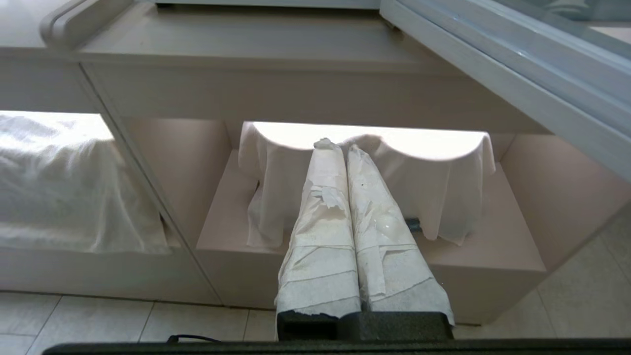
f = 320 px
**Question:** How far is pixel (225, 304) from where the picture was taken? Tell me briefly.
**Answer:** 103.5 cm from the camera.

**Question:** How far is pixel (159, 245) from where the picture was taken? Tell me briefly.
**Answer:** 75.9 cm from the camera.

**Question:** How far is pixel (79, 193) from where the picture was taken? Tell me briefly.
**Answer:** 74.1 cm from the camera.

**Question:** How far is pixel (154, 51) from where the picture was taken? Tell me briefly.
**Answer:** 38.3 cm from the camera.

**Question:** How far is pixel (360, 55) from where the picture was taken? Tell me briefly.
**Answer:** 37.7 cm from the camera.

**Question:** How far is pixel (423, 89) from where the picture was taken? Tell me briefly.
**Answer:** 39.2 cm from the camera.

